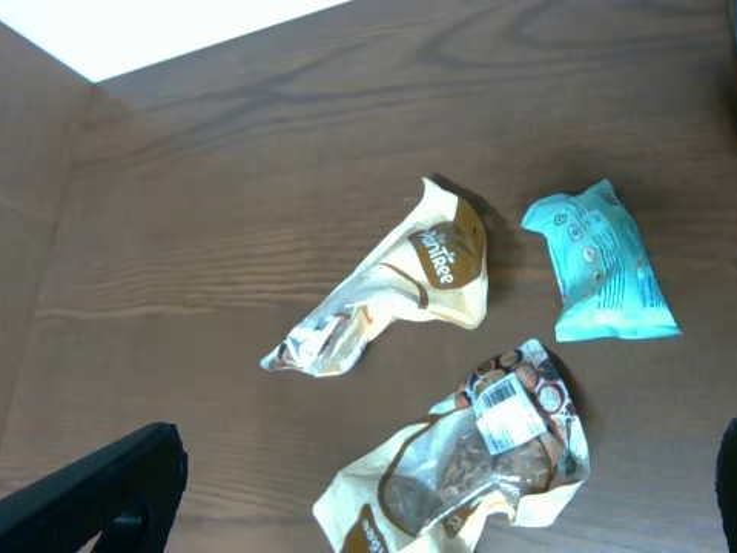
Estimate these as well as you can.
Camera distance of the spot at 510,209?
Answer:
It's about 15.9 inches away.
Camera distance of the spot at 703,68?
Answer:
It's about 14.2 inches away.
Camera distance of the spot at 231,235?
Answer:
It's about 21.4 inches away.
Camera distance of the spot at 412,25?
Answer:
It's about 20.1 inches away.
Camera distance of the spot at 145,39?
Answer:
It's about 26.1 inches away.
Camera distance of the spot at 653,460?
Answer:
It's about 12.2 inches away.
